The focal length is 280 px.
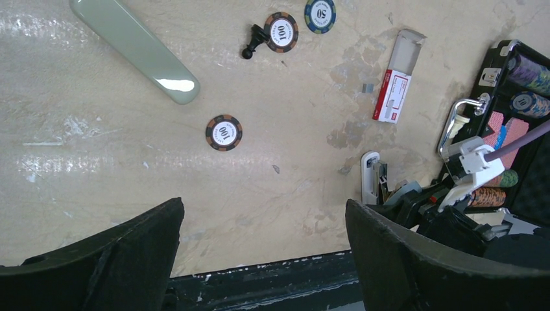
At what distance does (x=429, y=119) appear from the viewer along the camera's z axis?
0.445 m

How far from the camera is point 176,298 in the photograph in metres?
0.335

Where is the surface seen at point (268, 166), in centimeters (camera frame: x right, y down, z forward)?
(-1.4, 1.1, 34.0)

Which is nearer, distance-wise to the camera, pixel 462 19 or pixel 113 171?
pixel 113 171

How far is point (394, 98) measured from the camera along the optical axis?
0.378 m

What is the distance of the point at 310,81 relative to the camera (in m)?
0.328

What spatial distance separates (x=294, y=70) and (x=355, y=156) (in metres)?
0.157

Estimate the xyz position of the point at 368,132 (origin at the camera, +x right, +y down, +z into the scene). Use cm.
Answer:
(12.7, -3.6, 39.5)

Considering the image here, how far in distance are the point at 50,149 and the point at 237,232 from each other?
0.209 meters

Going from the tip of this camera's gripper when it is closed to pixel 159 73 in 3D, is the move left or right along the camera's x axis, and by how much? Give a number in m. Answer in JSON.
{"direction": "left", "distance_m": 0.086}

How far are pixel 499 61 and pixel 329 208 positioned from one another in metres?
0.351

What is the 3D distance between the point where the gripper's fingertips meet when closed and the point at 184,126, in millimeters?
169

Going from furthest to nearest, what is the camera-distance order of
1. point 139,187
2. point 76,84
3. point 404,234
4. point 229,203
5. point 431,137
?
point 431,137 → point 229,203 → point 139,187 → point 76,84 → point 404,234

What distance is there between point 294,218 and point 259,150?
0.391ft

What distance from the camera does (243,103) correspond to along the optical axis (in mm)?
300

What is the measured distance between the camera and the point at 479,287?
0.051m

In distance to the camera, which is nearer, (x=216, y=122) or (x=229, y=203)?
(x=216, y=122)

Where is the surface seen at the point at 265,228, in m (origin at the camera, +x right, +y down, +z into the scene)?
(-0.018, 0.093, 0.369)

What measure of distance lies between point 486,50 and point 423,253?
0.520m

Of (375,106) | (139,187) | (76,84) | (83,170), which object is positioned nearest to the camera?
(76,84)

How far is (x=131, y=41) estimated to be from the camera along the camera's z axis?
0.647 feet

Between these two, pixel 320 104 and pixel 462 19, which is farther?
pixel 462 19

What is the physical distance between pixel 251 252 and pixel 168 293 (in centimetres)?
11.0

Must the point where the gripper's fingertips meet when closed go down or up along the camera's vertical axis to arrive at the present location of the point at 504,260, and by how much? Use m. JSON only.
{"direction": "down", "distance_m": 0.057}

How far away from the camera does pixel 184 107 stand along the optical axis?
275 millimetres

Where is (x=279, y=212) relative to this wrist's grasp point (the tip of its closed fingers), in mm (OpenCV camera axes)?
(8, 48, 222)

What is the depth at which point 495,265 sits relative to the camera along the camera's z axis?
0.065 meters
